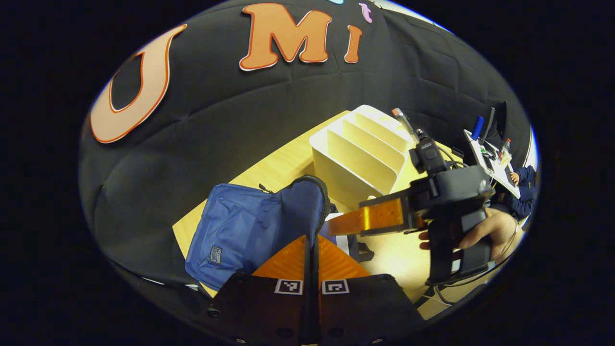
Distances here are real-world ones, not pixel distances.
As the crow flies, pixel (198,147) to pixel (257,124) is 19.8 centimetres.
Between the bookshelf at (360,154) and pixel (389,238), the distance is 27.5 centimetres.
The z-distance from the camera to pixel (276,118) is 47.2 centimetres.
Looking at pixel (333,84) and the bookshelf at (360,154), what sits nearer the lens is the bookshelf at (360,154).
Comparing pixel (347,131) with pixel (198,147), the nearer to the camera is pixel (198,147).
The camera is separated from pixel (276,140) by 54.9 centimetres.
